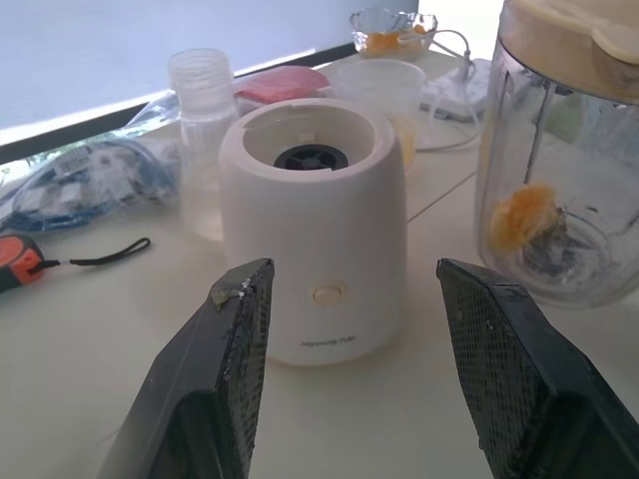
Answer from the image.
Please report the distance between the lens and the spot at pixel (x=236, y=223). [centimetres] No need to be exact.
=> Approx. 24 centimetres.
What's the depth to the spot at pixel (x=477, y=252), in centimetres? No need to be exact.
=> Approx. 36 centimetres.
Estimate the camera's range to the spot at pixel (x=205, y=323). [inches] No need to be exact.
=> Approx. 3 inches.
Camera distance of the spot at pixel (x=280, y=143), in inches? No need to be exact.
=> Approx. 10 inches.
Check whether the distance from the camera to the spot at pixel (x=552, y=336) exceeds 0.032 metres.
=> Yes.
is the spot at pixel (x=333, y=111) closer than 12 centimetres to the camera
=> No.
